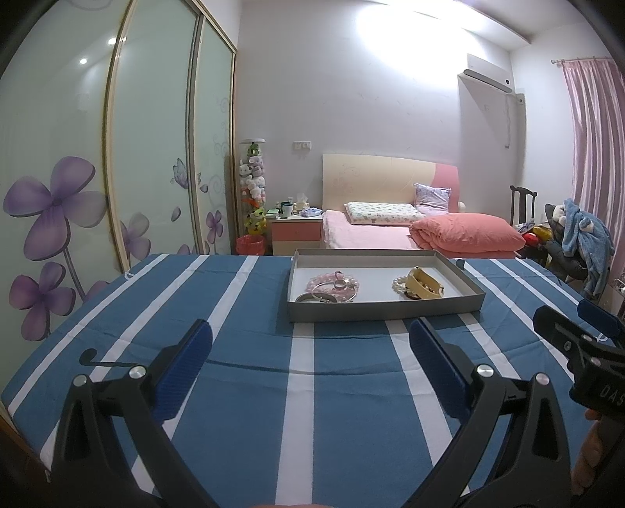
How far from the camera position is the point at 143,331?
11.09 inches

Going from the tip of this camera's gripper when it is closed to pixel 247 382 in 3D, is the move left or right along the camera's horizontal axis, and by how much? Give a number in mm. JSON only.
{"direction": "left", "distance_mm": 70}

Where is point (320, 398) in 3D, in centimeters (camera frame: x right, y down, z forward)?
(0.8, 14.4, 21.1)

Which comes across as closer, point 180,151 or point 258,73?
point 180,151

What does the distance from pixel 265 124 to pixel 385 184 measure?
4.326 ft

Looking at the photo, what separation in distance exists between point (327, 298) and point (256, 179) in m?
1.928

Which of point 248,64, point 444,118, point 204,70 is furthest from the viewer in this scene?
point 444,118

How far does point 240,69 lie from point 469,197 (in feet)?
9.443

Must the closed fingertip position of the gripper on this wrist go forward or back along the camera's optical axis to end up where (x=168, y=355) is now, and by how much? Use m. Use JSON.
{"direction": "back", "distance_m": 0.062}

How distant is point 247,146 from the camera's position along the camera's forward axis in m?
2.056

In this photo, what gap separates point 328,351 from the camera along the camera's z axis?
0.910 feet

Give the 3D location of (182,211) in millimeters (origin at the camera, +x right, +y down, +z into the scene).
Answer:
(-827, -275, 1354)

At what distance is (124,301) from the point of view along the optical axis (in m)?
0.344

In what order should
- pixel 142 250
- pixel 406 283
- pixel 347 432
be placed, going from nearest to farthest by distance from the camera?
pixel 347 432, pixel 406 283, pixel 142 250

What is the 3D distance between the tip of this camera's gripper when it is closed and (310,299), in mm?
255

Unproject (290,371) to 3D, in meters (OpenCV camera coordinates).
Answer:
(-0.024, 0.130, 0.246)

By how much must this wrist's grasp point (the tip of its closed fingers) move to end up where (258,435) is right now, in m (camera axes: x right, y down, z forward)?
(-0.048, 0.127, 0.037)

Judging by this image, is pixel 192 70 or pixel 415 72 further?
pixel 415 72

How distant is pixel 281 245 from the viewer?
215.4 cm

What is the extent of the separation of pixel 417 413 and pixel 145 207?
1.289 m

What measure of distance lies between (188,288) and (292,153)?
2.049 m

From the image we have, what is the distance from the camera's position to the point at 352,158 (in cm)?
214.6

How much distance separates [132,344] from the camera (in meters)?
0.252

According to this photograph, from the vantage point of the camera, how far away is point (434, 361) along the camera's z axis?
78 millimetres

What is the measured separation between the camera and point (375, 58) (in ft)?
5.873

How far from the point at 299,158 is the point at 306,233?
75.6cm

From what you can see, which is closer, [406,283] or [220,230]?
[406,283]
